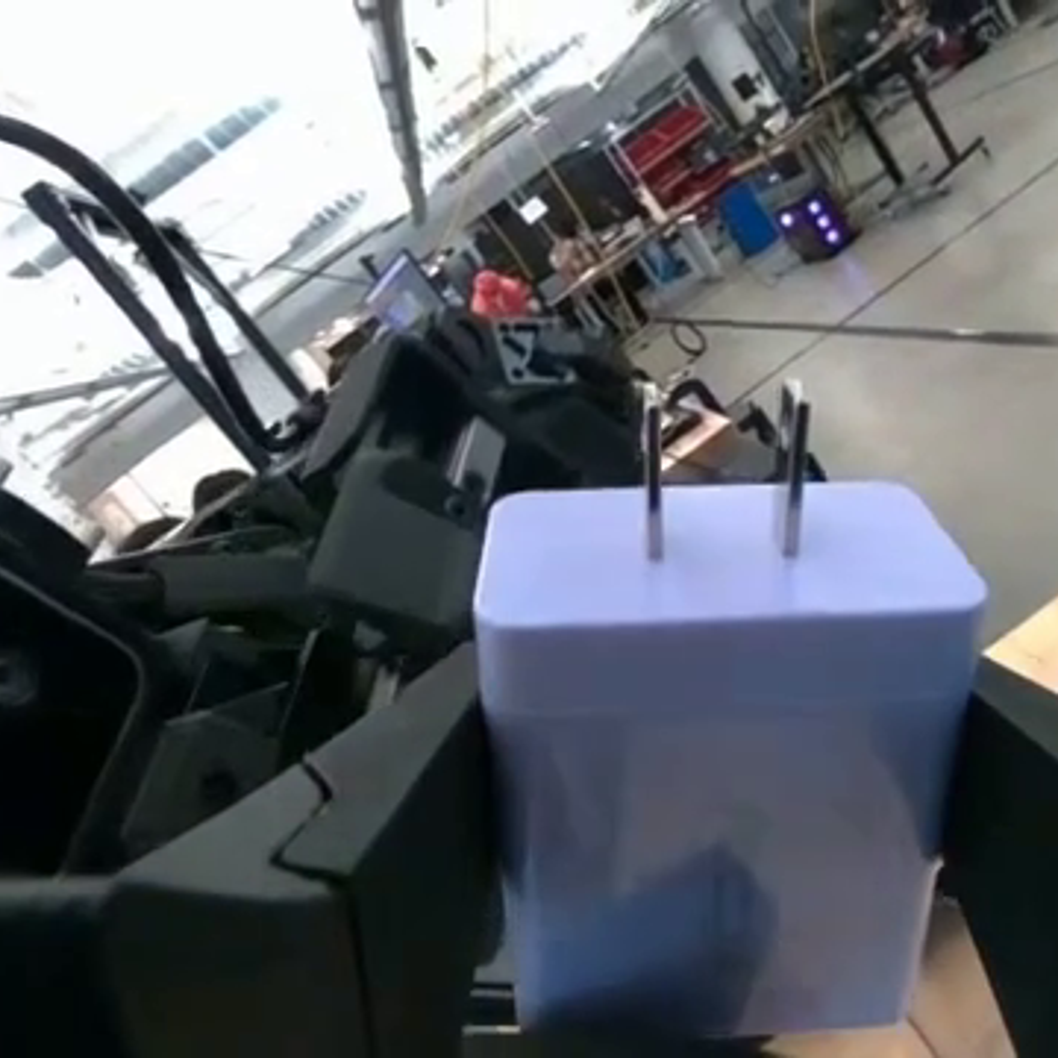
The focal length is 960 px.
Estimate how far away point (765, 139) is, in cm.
572.1
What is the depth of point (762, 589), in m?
0.085
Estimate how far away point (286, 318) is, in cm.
529.0
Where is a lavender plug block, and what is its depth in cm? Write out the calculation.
Pixel: (724, 733)
Opposite edges: (498, 758), (950, 758)
Size in pixels = 950 - 498 = 452 px
Physical size ≈ 4.2 cm
Distance from the camera = focal length · physical size / size in pixels = 960 · 4.2 / 452 = 8.9 cm
